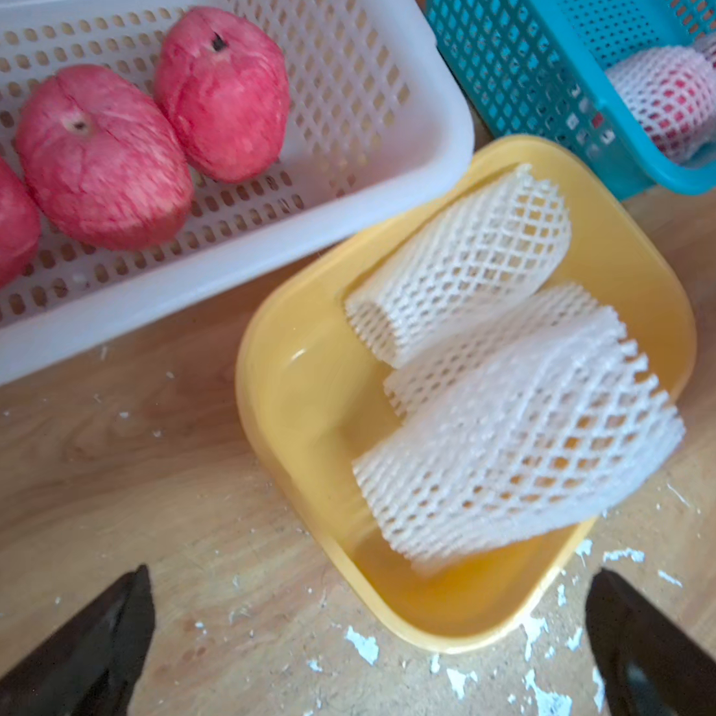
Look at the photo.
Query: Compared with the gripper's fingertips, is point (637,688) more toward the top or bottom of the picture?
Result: Point (637,688) is closer to the bottom edge than the gripper's fingertips.
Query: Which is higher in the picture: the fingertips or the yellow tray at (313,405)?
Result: The yellow tray at (313,405) is higher in the picture.
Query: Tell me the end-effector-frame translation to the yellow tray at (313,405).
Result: 1 inch left, 2 inches down, 5 inches forward.
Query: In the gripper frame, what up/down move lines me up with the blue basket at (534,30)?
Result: 5 inches up.
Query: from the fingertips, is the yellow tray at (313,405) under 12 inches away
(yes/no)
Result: Yes.
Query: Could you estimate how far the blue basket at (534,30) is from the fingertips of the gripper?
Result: ~12 inches.
